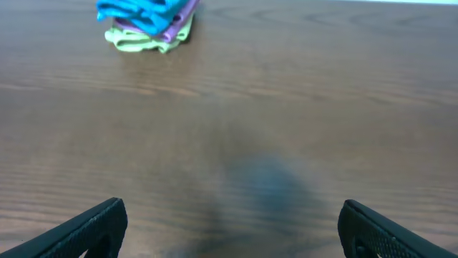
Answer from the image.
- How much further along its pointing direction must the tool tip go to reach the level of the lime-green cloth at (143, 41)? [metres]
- About 0.324m.
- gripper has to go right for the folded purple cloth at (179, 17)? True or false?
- false
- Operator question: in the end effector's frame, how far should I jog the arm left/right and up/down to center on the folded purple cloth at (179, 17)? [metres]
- It's 0.082m left and 0.070m up.
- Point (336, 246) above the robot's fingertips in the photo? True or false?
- False.
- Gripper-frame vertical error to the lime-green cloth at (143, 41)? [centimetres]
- It's 3.5cm up in the gripper's frame.
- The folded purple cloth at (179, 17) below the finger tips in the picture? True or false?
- False.
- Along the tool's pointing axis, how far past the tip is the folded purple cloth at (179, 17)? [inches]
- About 13.4in along the axis.
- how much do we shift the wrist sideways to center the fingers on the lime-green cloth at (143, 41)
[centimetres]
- 14.0cm left, roughly.
